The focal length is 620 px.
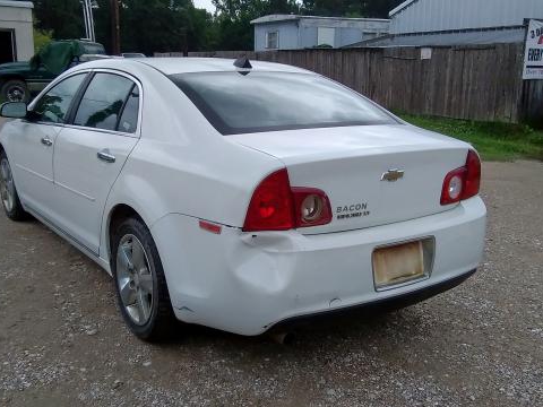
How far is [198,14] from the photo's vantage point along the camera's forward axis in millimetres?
59102

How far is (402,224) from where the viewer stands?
9.92 ft

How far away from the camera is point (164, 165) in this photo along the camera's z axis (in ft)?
10.2

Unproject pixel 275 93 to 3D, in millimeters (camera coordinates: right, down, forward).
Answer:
(23, -646, 3642)

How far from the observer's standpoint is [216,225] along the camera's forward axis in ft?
9.02

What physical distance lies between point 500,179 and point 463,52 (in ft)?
20.9

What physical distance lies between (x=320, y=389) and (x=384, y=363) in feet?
1.46

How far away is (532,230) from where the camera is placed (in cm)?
586

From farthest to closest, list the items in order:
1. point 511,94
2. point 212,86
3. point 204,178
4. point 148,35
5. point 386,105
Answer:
1. point 148,35
2. point 386,105
3. point 511,94
4. point 212,86
5. point 204,178

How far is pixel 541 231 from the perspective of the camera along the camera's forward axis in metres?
5.82

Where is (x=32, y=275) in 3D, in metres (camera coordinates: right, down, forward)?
(-1.70, 0.51, 4.38)

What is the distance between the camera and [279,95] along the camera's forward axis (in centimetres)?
363

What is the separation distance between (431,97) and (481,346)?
1228 centimetres

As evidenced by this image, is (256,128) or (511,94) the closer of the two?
(256,128)

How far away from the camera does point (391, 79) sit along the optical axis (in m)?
15.9

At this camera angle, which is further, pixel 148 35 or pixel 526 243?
pixel 148 35

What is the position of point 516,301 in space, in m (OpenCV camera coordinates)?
(1.61, 0.64, 4.11)

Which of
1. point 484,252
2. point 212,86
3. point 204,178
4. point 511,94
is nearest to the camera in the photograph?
point 204,178

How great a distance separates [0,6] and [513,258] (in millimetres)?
21496

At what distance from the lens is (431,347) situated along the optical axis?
3427 mm

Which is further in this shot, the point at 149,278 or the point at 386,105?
the point at 386,105

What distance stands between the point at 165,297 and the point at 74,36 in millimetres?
50220

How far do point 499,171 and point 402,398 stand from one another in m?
6.96
